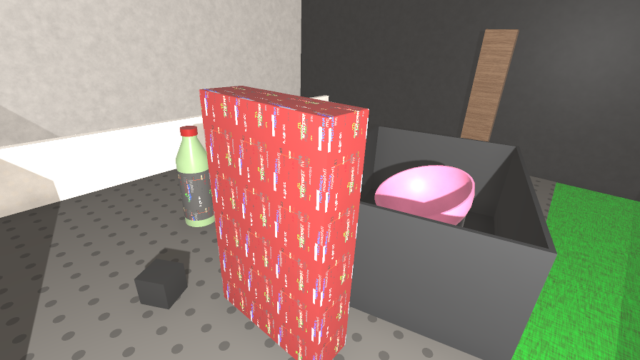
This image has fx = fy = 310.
I'm checking: the box seen at (286, 211) further than 20 centimetres from the camera? Yes.
The bottle seen at (194, 179) — depth? About 57.6 centimetres.
Can you tell me which is farther away, the spot at (18, 16) or the block seen at (161, 283)? The spot at (18, 16).
